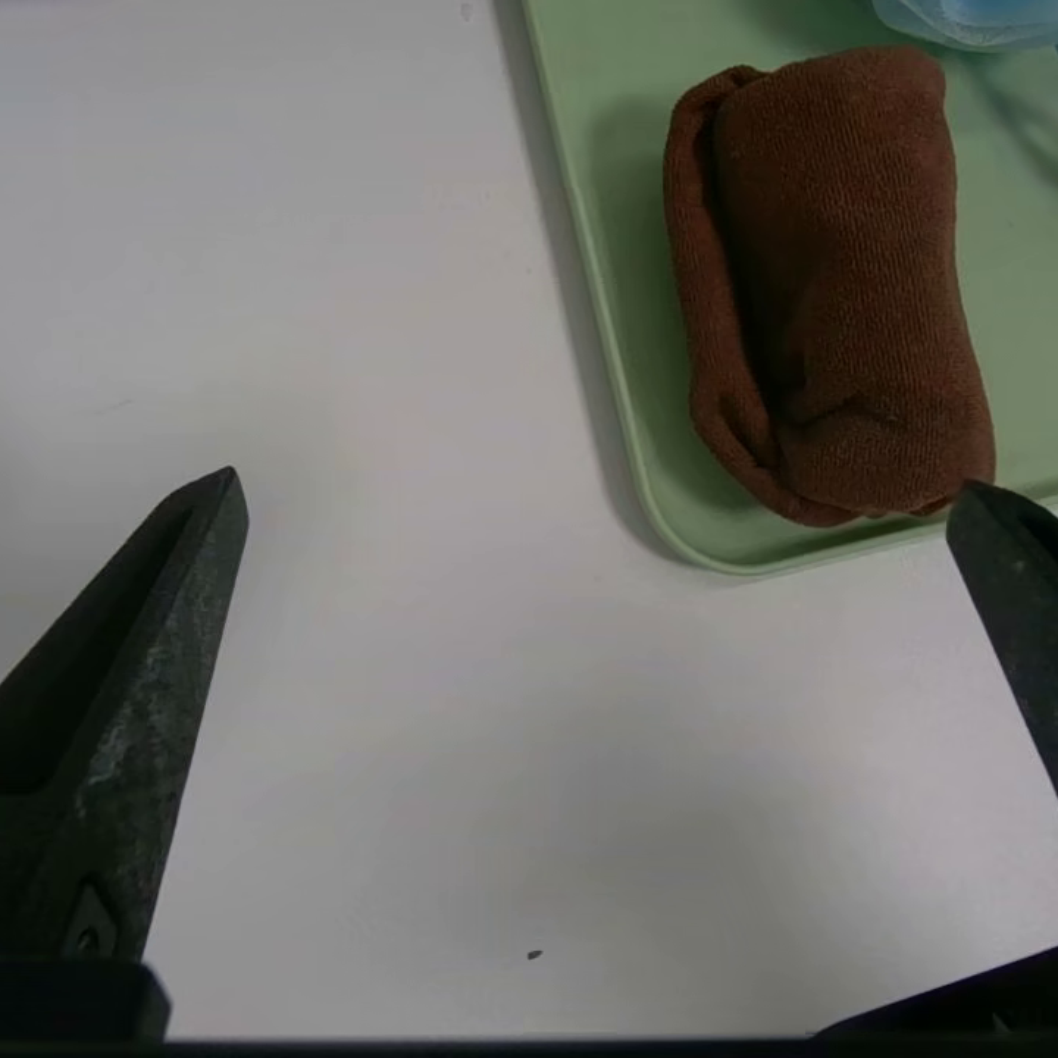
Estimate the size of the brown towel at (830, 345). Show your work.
Actual size: about 12.1 cm
Edges: (793, 65), (853, 515)
Apparent size = sqrt((853 - 793)^2 + (515 - 65)^2) = 454 px
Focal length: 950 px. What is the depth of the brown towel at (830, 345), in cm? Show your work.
Distance = focal length * actual size / apparent size = 950 * 12.1 / 454 = 25.3 cm
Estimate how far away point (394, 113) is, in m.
0.298
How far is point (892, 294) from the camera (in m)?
0.239
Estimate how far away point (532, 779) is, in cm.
28.7
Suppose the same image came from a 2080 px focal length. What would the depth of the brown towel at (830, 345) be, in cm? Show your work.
Distance = focal length * actual size / apparent size = 2080 * 12.1 / 454 = 55.4 cm
